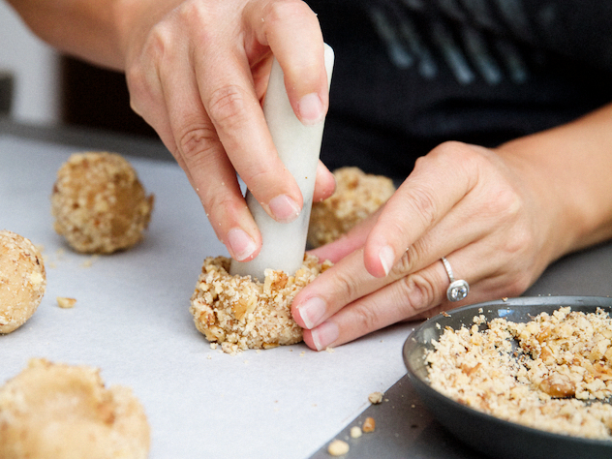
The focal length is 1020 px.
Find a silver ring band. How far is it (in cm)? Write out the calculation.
Position in the image: (455, 285)
Edge pixels: (443, 258), (460, 300)
Span in the image = √((460 − 443)² + (300 − 258)²) = 45 px
Real span ≈ 2.0 cm
Distance from the camera = focal length × real span / span in the image = 1020 × 2.0 / 45 = 45.3 cm
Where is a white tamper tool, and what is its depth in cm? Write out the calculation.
Position in the image: (303, 172)
Edge pixels: (262, 279), (324, 45)
Span in the image = √((324 − 262)² + (279 − 45)²) = 242 px
Real span ≈ 9.8 cm
Distance from the camera = focal length × real span / span in the image = 1020 × 9.8 / 242 = 41.3 cm
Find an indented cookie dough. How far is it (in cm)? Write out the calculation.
Position in the image: (249, 305)
Edge pixels: (191, 313), (330, 265)
Span in the image = √((330 − 191)² + (313 − 265)²) = 147 px
Real span ≈ 6.1 cm
Distance from the camera = focal length × real span / span in the image = 1020 × 6.1 / 147 = 42.3 cm
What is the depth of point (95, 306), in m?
0.454
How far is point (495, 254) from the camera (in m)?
0.445
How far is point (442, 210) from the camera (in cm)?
42.1
